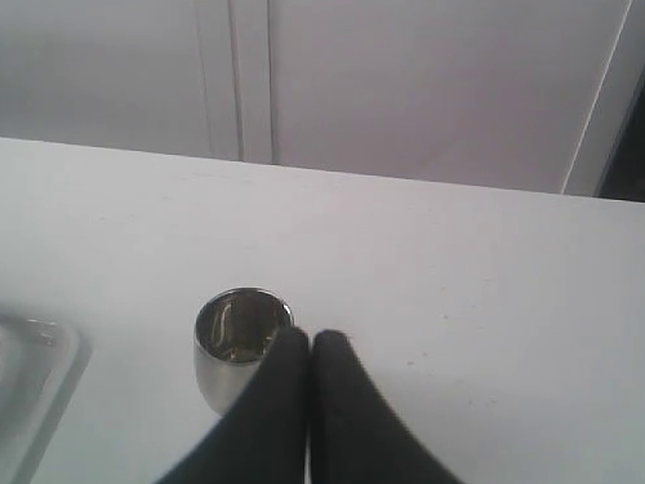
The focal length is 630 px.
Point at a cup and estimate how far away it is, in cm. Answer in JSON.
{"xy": [239, 323], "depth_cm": 48.3}
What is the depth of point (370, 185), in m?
0.70
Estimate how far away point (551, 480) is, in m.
0.44
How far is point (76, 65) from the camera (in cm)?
122.0
